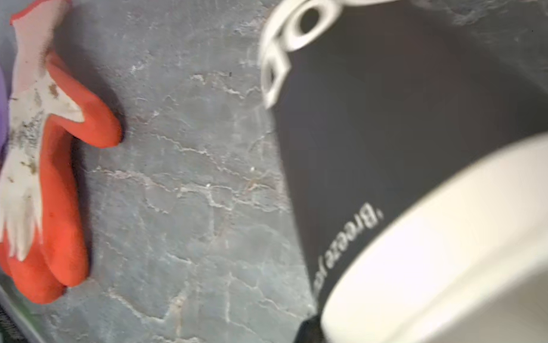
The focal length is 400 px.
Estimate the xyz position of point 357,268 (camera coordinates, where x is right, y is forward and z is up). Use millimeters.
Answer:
(16, 76, -16)

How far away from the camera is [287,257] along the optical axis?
200 millimetres

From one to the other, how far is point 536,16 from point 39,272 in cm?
33.4

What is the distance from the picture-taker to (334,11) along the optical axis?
11.0 cm

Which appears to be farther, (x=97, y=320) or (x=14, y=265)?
(x=14, y=265)

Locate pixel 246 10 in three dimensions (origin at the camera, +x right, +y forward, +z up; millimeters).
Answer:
(-15, 226, 86)

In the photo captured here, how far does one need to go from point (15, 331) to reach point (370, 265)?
0.373 meters

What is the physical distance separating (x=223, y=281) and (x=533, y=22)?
0.185 m

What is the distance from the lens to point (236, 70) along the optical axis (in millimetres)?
228

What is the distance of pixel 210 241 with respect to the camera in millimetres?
234

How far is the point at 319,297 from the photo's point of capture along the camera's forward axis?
0.085 meters

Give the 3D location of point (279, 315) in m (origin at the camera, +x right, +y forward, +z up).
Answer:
(0.005, 0.202, -0.062)

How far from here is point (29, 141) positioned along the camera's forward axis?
33.5 centimetres

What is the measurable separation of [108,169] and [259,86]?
140 millimetres

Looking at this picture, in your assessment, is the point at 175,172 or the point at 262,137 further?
the point at 175,172

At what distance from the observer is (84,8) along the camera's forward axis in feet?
1.126

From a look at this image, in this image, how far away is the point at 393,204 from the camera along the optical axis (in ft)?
0.241

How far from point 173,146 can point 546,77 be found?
0.204 m

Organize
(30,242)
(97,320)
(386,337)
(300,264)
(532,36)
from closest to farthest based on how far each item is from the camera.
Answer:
(386,337)
(532,36)
(300,264)
(97,320)
(30,242)

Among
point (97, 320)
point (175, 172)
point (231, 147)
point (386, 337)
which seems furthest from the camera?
point (97, 320)

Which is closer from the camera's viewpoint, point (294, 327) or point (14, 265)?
point (294, 327)

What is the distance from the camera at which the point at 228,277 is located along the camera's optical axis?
0.224 metres

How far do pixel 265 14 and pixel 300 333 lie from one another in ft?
0.548
